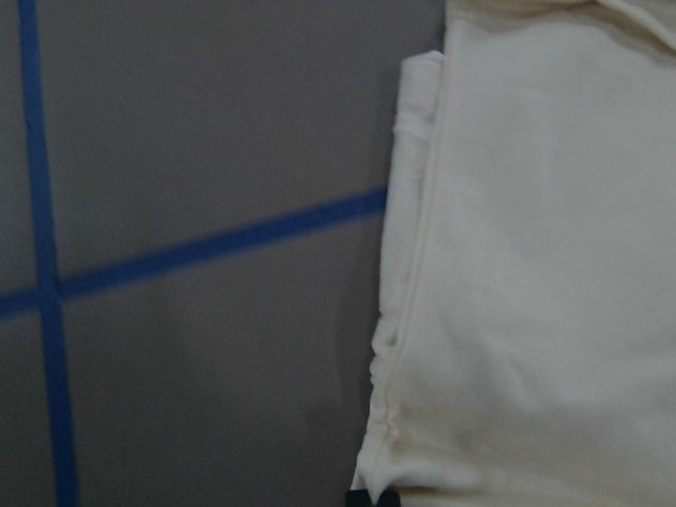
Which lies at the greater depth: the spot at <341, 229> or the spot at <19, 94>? spot at <19, 94>
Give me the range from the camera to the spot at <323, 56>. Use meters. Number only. 0.235
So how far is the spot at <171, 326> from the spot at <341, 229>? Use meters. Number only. 0.083
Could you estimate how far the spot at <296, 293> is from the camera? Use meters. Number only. 0.206
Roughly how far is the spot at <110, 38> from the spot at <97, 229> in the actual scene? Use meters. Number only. 0.104
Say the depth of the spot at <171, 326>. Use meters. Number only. 0.209
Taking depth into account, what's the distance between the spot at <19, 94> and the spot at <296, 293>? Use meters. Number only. 0.180
